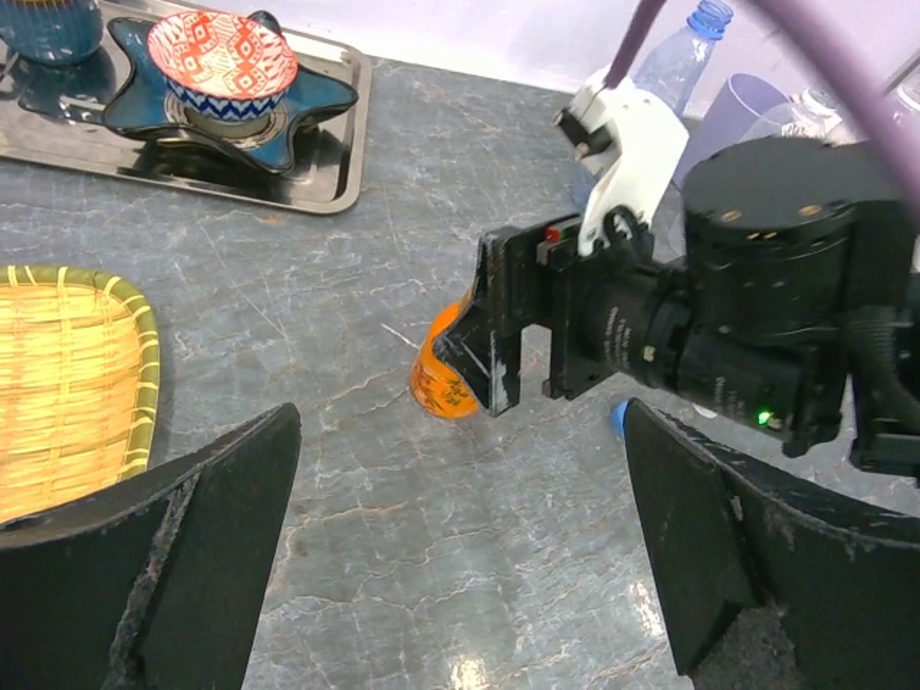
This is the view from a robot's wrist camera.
Which way is the orange bottle at (436, 387) from the fingertips, left or right, and how far?

Left: 0.8 inches.

How far in front of the end effector tip, along its axis, is the orange bottle at (436, 387)?

About 6.1 inches.

